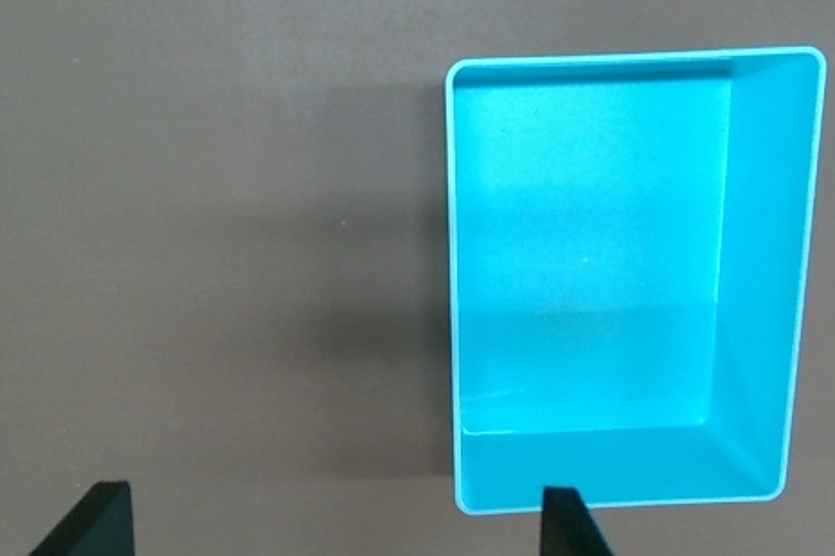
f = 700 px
Find the left/right offset of the bin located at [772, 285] relative to the tips of the gripper. Tell me briefly.
=> Approximately 28.9 cm right.
How far is the bin in front of your fingers, counting only the direction they point? Tell me briefly.
=> That'd be 33.1 cm.
